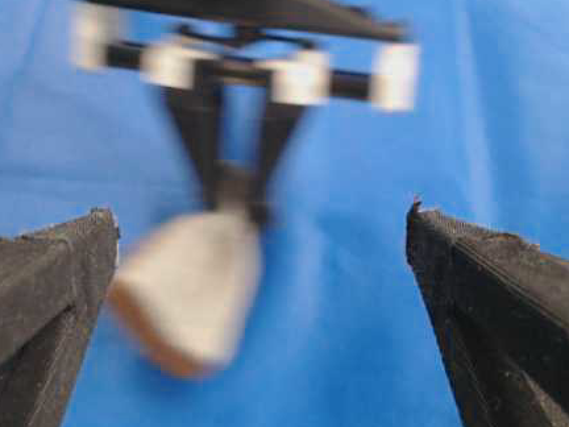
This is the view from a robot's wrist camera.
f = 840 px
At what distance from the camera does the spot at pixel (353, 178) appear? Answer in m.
The range from the camera to the spot at pixel (353, 178) is 0.43 meters.
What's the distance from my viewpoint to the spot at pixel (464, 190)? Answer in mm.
The range from the camera to the spot at pixel (464, 190) is 423 millimeters.
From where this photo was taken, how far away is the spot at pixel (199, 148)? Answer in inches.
The distance from the camera to the spot at pixel (199, 148) is 14 inches.
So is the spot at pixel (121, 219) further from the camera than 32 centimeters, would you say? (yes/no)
Yes
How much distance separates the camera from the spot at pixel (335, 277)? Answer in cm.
The spot at pixel (335, 277) lies at roughly 40 centimeters from the camera.
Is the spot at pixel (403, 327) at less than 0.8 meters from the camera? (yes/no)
Yes
